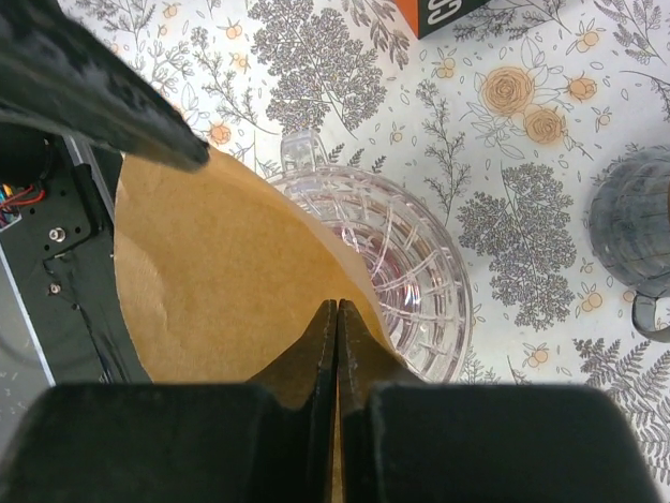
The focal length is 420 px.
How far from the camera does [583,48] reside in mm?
322

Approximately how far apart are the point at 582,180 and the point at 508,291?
103 mm

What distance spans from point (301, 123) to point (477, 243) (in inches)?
7.16

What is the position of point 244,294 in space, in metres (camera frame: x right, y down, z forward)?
(-0.028, 0.013, 0.131)

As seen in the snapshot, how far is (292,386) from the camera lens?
7.6 centimetres

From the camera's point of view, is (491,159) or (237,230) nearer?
(237,230)

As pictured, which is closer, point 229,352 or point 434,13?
point 229,352

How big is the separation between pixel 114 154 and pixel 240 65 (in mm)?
157

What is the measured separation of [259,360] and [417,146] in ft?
0.876

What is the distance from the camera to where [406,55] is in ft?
1.150

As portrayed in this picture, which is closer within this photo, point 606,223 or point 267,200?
point 267,200

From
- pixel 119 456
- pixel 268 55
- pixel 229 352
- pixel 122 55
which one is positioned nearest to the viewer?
pixel 119 456

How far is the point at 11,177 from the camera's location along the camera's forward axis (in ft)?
1.283

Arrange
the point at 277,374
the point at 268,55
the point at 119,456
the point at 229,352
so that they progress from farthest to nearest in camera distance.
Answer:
the point at 268,55, the point at 229,352, the point at 277,374, the point at 119,456

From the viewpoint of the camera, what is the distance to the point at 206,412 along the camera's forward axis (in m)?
0.032

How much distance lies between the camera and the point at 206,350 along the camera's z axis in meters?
0.128

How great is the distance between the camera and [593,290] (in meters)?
0.321

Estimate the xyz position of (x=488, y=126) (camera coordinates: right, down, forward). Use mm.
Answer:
(124, -101, 337)

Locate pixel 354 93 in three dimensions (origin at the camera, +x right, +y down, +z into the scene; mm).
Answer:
(17, -135, 360)

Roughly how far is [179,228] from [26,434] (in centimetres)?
10.2

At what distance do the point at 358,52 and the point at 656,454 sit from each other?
39.8 centimetres

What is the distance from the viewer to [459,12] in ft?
1.084

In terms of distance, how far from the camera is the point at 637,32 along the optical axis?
31.4cm
